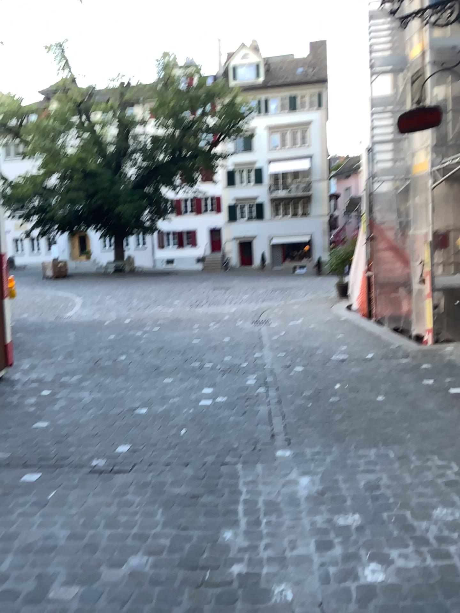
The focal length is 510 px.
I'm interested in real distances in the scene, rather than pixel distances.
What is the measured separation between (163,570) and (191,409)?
2026 mm

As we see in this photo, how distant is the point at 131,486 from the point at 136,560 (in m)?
0.73

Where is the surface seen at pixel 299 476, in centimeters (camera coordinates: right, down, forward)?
(40, 101, 292)

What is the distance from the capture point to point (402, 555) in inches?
84.1

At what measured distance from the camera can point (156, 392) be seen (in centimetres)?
452

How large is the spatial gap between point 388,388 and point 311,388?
0.70m

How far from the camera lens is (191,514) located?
8.32 feet

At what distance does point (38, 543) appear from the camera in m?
2.33

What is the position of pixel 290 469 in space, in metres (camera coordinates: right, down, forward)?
(0.36, 1.01, 3.03)

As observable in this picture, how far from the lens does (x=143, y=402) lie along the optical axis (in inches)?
169

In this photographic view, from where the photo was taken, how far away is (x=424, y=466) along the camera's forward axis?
296cm

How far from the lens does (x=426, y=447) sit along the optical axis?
3.26 metres

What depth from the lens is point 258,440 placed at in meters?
3.50

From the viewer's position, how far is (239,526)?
7.89ft

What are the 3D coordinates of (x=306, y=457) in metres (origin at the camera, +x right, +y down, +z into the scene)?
(0.49, 0.99, 3.19)

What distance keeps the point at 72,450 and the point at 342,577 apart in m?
2.08
